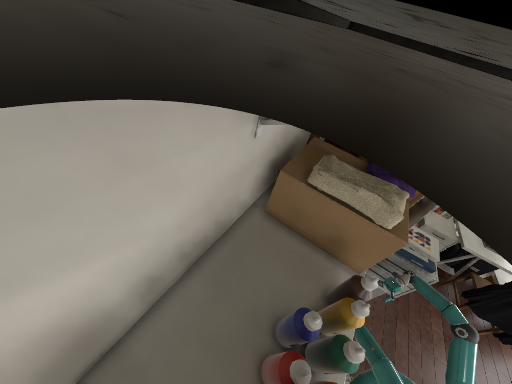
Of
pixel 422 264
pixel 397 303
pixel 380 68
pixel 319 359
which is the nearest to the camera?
pixel 380 68

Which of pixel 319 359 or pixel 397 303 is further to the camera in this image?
pixel 397 303

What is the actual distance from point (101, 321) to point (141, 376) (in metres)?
0.17

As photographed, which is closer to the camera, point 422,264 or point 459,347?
point 459,347

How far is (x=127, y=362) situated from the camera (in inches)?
15.52

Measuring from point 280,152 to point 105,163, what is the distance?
596 mm

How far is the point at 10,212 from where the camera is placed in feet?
0.48

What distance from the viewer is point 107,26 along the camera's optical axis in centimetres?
2.9

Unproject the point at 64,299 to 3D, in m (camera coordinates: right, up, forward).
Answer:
(-0.239, -0.134, 0.234)

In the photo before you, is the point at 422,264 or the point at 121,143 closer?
the point at 121,143

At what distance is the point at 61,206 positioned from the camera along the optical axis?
17.5 cm

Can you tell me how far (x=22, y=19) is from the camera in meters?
0.02

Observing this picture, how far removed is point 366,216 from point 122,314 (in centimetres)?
62.7

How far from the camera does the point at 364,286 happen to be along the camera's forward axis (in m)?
0.45

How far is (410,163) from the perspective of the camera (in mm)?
18

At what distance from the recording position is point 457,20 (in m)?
0.09

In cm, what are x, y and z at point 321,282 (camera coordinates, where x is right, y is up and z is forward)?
(21.1, -29.1, 60.3)

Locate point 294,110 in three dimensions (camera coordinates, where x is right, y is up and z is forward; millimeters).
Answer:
(4, 9, 21)

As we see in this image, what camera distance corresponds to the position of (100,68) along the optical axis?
18 millimetres

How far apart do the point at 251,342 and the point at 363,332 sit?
2.082ft

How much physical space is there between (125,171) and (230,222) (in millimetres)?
468

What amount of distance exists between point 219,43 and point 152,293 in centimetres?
53.3

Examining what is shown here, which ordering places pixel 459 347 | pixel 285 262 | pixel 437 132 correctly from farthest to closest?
pixel 459 347, pixel 285 262, pixel 437 132
